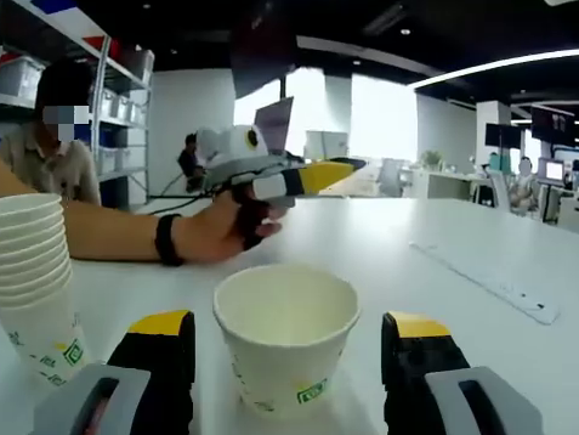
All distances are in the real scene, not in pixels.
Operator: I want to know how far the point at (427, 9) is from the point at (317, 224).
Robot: 354.8 centimeters
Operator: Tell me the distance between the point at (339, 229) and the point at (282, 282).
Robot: 40.5 centimeters
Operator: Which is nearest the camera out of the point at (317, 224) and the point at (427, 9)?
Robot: The point at (317, 224)
